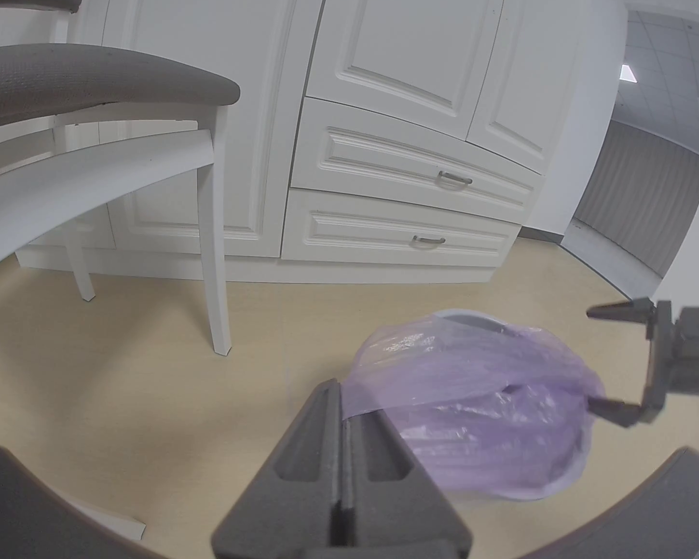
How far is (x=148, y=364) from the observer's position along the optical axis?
1.198ft

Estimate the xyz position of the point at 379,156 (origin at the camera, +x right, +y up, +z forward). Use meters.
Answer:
(0.066, 0.262, 0.492)

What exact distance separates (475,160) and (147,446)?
0.880 metres

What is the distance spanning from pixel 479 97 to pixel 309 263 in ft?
1.946

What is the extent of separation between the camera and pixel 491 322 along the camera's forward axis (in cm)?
31.4

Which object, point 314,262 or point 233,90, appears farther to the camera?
point 314,262

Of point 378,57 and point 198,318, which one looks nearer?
point 378,57

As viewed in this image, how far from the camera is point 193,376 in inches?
15.02

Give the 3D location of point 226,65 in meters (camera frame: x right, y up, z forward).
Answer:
(-0.212, 0.367, 0.310)

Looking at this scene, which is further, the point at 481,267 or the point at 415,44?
the point at 481,267

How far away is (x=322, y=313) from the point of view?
0.601 metres

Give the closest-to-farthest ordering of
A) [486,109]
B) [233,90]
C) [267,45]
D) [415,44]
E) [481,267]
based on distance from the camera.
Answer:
[233,90] → [267,45] → [415,44] → [486,109] → [481,267]

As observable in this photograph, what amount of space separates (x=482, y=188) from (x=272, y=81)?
0.584 m

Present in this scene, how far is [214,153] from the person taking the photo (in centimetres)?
23.5

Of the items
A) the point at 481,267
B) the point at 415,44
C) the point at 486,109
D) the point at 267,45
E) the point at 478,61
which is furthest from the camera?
the point at 481,267

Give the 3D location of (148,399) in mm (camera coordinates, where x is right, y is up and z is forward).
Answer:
(-326, -206, 320)

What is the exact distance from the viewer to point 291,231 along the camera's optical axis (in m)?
0.554

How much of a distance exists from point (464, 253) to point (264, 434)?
2.405ft

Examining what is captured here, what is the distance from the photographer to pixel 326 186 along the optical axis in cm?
50.7

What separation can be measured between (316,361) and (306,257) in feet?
0.840

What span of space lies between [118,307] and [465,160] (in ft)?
2.938

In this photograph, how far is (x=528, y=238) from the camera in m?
1.725

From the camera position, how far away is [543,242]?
1783mm
